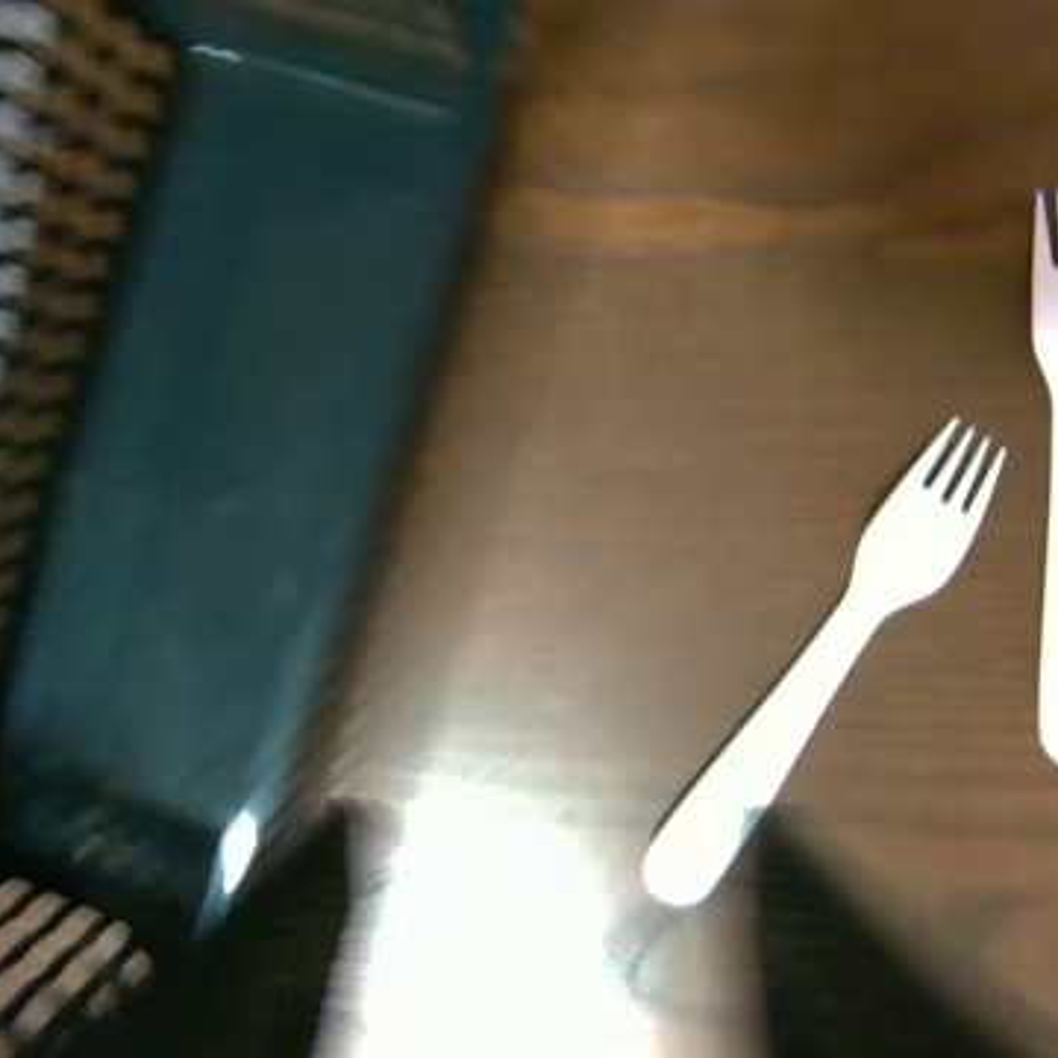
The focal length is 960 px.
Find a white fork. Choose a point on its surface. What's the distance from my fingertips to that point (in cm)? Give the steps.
Where the fingertips would meet: pixel (544, 875), depth ≈ 9.5 cm
White fork: pixel (924, 527), depth ≈ 27.0 cm
Ahead = object depth - fingertip depth = 27.0 - 9.5 = 17.5 cm
Right of the fingertips ≈ 10.7 cm
Down from the fingertips ≈ -3.4 cm
Straight-line distance = sqrt(ahead^2 + right^2 + down^2) = sqrt(17.5^2 + 10.7^2 + (-3.4)^2) = 20.8 cm
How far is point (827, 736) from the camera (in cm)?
27.6
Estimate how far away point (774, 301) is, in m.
0.275
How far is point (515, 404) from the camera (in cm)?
28.5
